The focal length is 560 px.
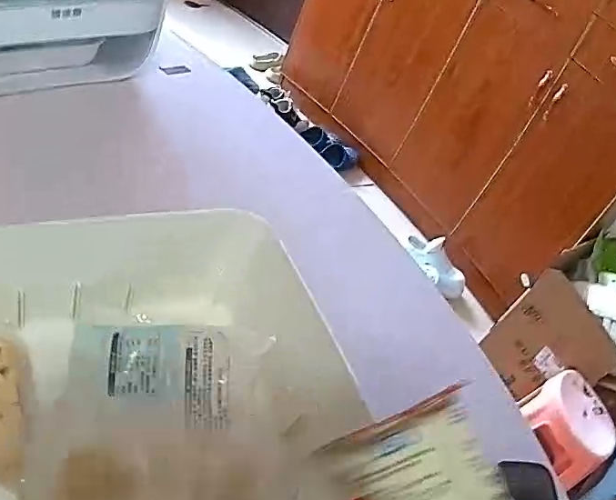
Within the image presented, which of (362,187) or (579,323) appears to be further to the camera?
(362,187)

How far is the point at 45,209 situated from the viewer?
0.420m

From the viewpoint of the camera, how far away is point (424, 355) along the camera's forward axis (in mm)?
479

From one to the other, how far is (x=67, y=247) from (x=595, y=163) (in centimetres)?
160.1

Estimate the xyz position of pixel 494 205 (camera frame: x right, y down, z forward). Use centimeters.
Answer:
(62.5, -17.1, 180.1)

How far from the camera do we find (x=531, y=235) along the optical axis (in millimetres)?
1719

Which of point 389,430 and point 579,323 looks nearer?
point 389,430

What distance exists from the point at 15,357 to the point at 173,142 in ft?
1.033

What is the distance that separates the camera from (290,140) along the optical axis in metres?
0.644

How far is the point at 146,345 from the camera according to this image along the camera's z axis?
1.047 feet

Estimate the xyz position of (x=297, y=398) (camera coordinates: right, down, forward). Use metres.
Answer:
(-0.006, 0.092, 0.343)

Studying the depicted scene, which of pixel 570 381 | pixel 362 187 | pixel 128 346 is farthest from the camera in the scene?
pixel 362 187

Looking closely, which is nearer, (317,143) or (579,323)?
(579,323)

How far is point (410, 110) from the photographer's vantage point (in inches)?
77.16

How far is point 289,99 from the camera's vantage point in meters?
2.243

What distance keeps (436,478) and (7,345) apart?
0.255 m

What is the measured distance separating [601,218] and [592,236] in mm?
100

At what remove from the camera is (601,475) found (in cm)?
124.7

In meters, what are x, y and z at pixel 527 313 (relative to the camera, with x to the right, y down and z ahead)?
(0.644, 0.143, 1.541)

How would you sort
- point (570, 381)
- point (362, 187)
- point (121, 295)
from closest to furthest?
point (121, 295) → point (570, 381) → point (362, 187)

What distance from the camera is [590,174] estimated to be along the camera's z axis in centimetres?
153.3

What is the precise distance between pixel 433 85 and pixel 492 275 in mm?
656

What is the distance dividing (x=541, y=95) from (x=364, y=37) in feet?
2.329
